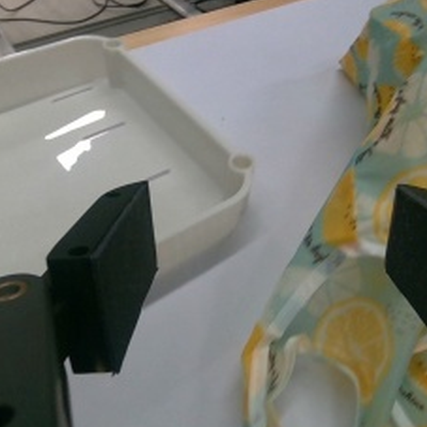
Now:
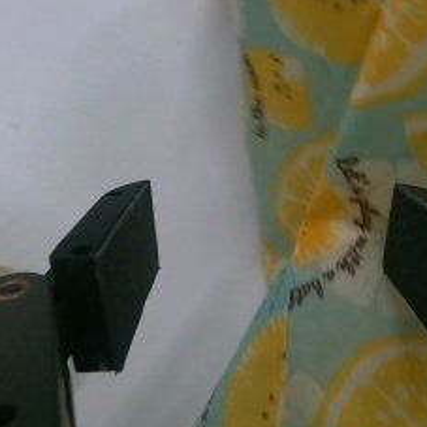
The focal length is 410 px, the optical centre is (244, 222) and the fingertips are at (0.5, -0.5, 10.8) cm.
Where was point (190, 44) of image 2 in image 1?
[327, 98]
